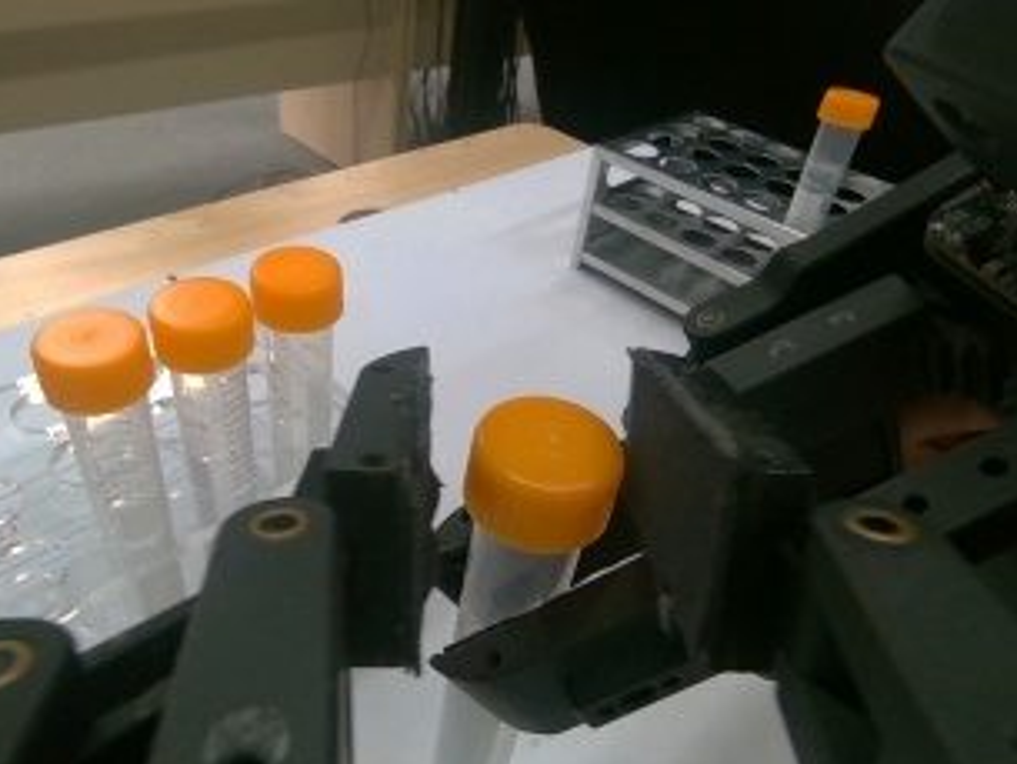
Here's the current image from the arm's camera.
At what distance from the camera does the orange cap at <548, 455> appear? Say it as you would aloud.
Ninety-three millimetres

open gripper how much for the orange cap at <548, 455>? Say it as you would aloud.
Eighteen millimetres

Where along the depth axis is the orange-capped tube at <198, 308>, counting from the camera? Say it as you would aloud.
One hundred forty-eight millimetres

